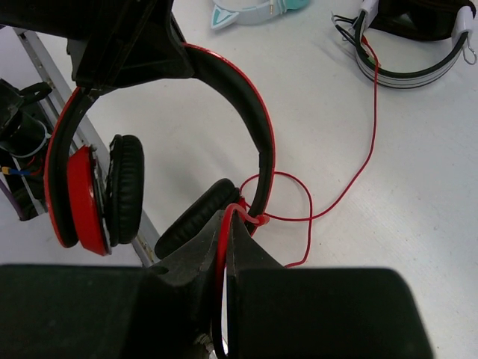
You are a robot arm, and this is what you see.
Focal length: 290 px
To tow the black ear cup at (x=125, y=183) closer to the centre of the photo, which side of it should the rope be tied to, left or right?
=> Right
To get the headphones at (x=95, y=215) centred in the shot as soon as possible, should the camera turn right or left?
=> Left
